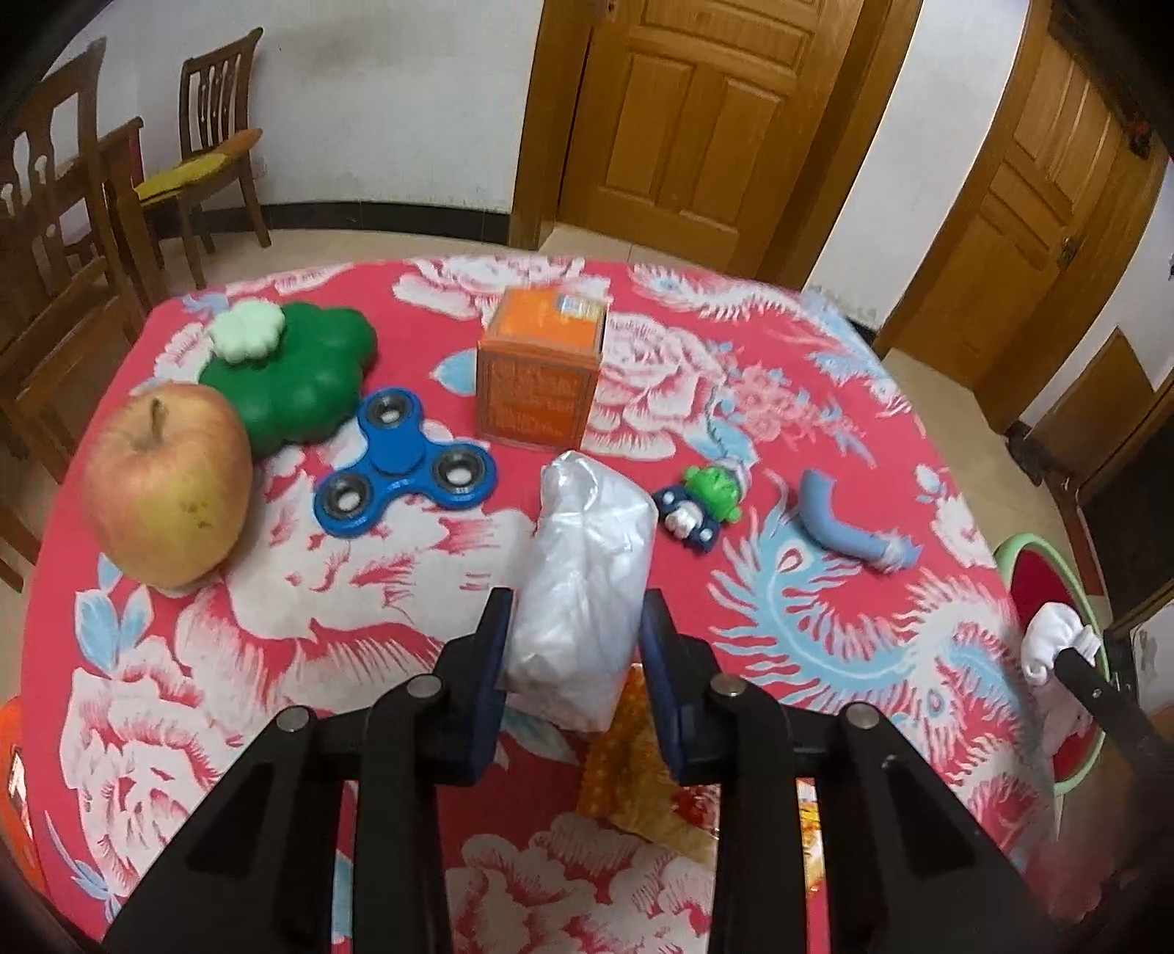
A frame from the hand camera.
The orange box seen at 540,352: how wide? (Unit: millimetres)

~43 mm.

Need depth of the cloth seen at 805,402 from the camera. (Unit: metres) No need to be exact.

~0.24 m.

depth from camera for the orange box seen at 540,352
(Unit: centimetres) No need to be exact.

~15 cm.

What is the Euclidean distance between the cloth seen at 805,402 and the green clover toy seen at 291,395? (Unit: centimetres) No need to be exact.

~27 cm.

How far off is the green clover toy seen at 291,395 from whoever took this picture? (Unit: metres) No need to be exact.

~0.16 m.

